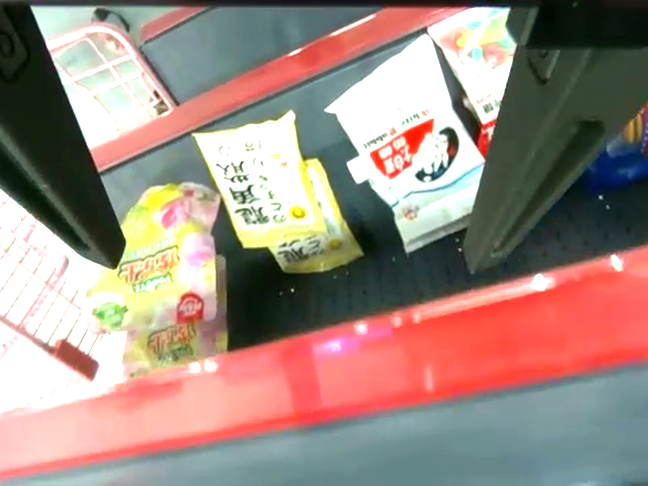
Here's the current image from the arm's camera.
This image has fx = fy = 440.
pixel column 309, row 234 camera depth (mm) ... 643
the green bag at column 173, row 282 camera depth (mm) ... 534
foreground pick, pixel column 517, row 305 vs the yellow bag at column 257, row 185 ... pixel column 517, row 305
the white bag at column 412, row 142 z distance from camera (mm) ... 522
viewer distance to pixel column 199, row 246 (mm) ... 550
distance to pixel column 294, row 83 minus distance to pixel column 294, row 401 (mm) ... 314
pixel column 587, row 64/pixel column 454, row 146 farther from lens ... pixel column 454, row 146
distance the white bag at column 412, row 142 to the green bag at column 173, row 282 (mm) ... 332
